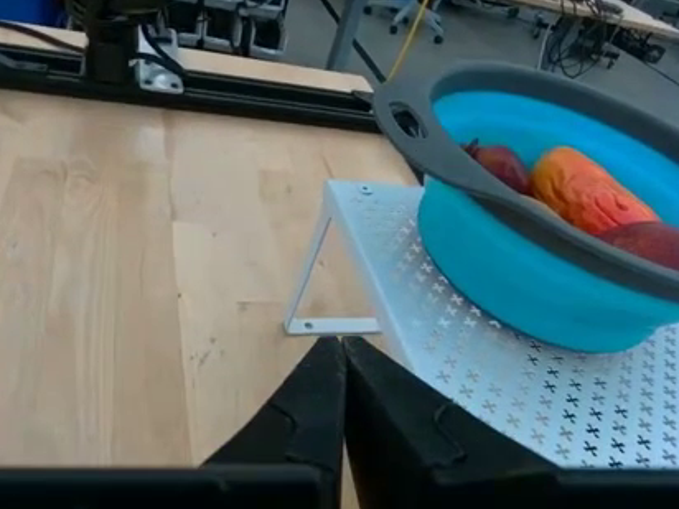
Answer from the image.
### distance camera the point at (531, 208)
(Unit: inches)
about 8.3 inches

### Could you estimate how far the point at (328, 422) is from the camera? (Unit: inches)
about 2.7 inches

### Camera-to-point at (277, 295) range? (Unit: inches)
about 17.6 inches

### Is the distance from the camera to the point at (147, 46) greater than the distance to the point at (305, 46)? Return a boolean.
false

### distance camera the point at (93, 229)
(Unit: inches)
about 17.1 inches

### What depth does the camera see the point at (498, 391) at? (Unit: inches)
about 9.8 inches

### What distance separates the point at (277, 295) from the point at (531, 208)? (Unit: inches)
about 10.7 inches

